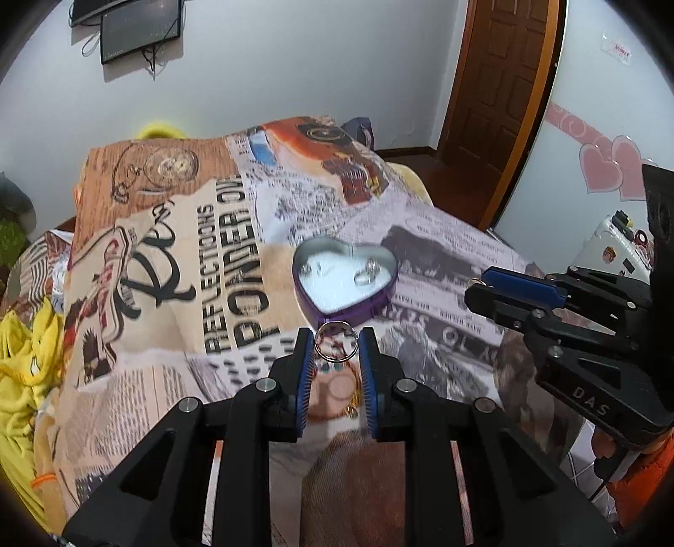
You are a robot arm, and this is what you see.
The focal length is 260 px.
> Which one's further back, the surface at x=400, y=102 or the surface at x=333, y=366?
Options: the surface at x=400, y=102 | the surface at x=333, y=366
the surface at x=400, y=102
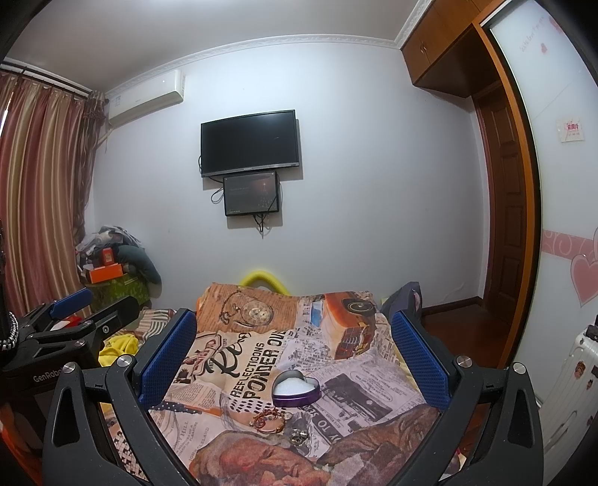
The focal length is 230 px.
> Which one's further back, the surface at x=409, y=336 or the surface at x=157, y=105?
Options: the surface at x=409, y=336 | the surface at x=157, y=105
the surface at x=157, y=105
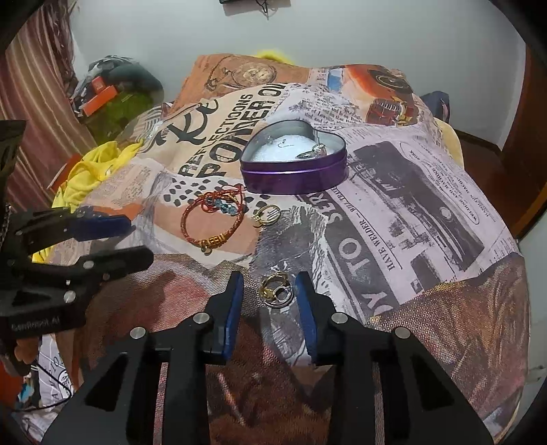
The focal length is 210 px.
> Which one's further back, the surface at x=390, y=84 or the surface at x=167, y=193?
Options: the surface at x=167, y=193 | the surface at x=390, y=84
the surface at x=390, y=84
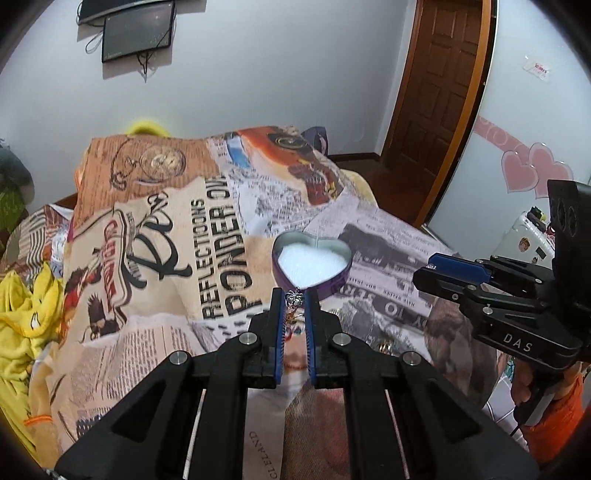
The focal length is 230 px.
> Which one's further back, the surface at x=205, y=71 or the surface at x=259, y=95?
Options: the surface at x=259, y=95 | the surface at x=205, y=71
the surface at x=259, y=95
